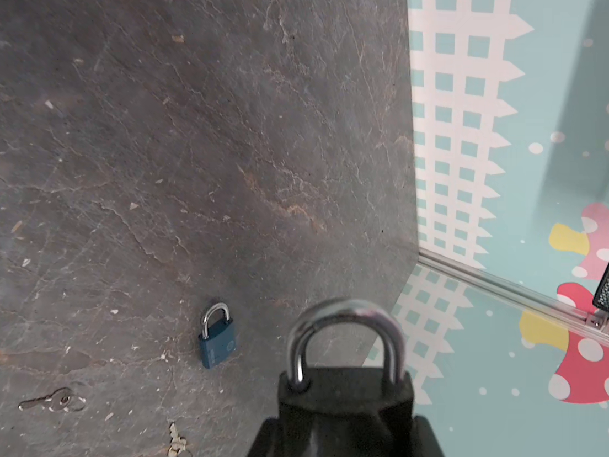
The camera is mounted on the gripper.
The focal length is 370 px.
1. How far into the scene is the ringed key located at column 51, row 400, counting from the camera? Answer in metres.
0.270m
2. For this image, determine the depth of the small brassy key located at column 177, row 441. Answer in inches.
15.3in
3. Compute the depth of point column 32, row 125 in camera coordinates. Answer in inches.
8.5in
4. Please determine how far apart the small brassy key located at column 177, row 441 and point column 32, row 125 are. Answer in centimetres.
30.9cm
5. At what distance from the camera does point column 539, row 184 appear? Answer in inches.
24.2in
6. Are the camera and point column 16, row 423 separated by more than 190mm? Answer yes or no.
yes
